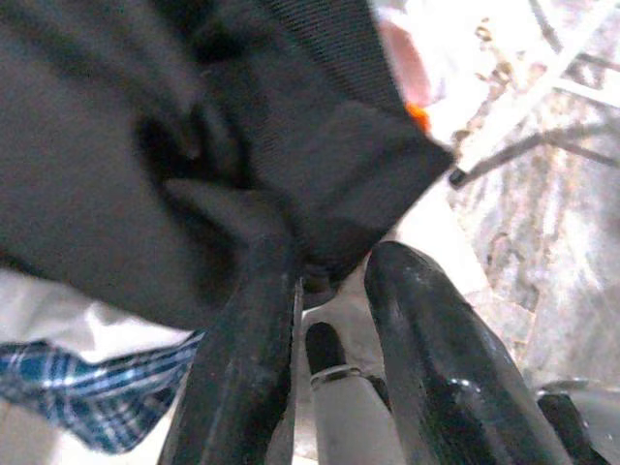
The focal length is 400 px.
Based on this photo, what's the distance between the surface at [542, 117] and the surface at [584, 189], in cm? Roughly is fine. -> 18 centimetres
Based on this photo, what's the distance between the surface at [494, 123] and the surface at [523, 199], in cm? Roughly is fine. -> 18 centimetres
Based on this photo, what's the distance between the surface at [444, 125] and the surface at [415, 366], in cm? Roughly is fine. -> 89 centimetres
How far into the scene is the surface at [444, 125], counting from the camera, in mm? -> 870 millimetres
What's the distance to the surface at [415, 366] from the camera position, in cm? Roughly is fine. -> 6 centimetres
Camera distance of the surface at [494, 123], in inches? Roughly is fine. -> 34 inches
